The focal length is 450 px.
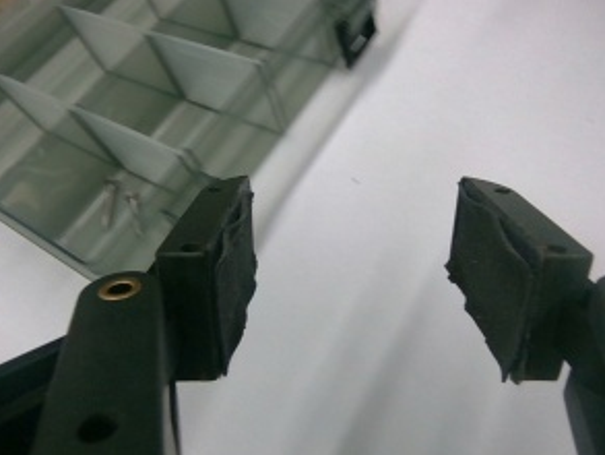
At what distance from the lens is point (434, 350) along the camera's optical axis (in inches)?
5.90

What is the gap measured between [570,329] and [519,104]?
147 mm

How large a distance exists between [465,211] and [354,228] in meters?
0.081

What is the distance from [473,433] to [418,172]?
101 mm

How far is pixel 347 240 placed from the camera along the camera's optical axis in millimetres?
178

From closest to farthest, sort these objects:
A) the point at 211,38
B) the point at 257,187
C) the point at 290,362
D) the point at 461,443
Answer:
the point at 461,443 → the point at 290,362 → the point at 257,187 → the point at 211,38

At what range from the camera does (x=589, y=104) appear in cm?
18.6

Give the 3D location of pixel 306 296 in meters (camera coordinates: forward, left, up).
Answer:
(0.169, -0.002, -0.026)

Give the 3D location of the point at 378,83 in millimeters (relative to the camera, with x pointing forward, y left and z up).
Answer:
(217, -37, 70)

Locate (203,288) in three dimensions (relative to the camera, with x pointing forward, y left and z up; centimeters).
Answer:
(8.0, 1.7, -1.1)

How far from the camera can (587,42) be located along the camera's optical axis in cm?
20.4

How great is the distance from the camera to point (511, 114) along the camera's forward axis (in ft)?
0.630

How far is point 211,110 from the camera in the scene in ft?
0.751

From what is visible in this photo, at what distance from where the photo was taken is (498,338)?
8.9 cm

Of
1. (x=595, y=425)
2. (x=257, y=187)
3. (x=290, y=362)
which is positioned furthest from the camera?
(x=257, y=187)

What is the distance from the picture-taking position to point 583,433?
70 millimetres

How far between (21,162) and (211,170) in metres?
0.127

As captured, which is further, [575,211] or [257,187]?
[257,187]

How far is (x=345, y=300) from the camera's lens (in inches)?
6.51

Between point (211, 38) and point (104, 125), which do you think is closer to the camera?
point (104, 125)

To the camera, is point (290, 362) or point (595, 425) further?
point (290, 362)

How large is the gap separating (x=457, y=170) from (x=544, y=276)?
0.116 m

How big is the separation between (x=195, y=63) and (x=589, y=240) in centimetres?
17.5
